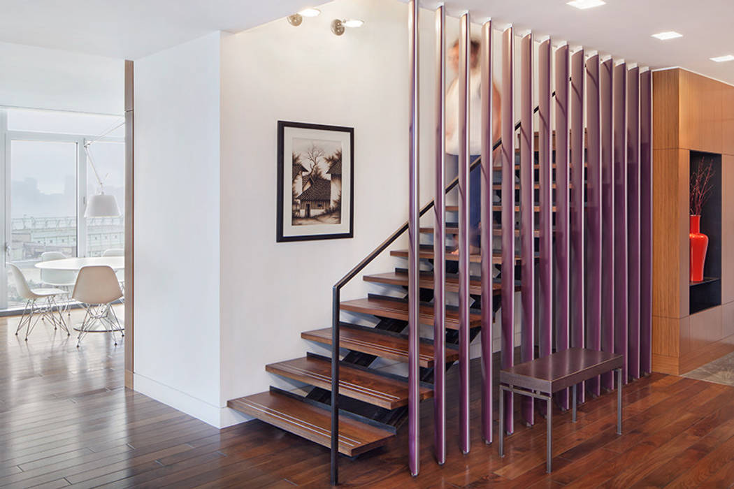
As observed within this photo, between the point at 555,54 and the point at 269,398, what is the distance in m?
3.23

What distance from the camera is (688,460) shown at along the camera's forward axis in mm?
3615

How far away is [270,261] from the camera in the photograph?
4.37 meters

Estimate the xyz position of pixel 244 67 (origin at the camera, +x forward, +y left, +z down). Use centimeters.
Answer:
(417, 82, -118)

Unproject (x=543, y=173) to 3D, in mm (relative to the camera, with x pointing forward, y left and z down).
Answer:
(4359, -1233, -496)

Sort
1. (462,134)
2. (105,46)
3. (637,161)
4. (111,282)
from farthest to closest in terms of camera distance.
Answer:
(111,282) > (637,161) > (105,46) > (462,134)

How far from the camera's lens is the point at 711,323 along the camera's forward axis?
19.6 ft

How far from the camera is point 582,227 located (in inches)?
186

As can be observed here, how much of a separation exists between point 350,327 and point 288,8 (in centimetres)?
230

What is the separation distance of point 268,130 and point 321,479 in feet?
7.56

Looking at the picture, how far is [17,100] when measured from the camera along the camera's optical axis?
8.08 m

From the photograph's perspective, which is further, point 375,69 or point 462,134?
point 375,69

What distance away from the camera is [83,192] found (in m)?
9.59

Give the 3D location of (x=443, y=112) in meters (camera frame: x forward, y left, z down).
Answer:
(3.52, -0.43, -0.75)

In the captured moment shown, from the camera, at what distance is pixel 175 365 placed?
4.57m

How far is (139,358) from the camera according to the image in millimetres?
4969

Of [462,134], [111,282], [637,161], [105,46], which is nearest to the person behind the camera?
[462,134]

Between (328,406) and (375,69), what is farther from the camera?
(375,69)

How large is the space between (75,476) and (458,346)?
2349 millimetres

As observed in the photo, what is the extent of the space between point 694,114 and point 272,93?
382 centimetres

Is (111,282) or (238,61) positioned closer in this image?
(238,61)

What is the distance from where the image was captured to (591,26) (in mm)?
4141

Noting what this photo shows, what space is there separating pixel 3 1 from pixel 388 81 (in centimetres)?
274
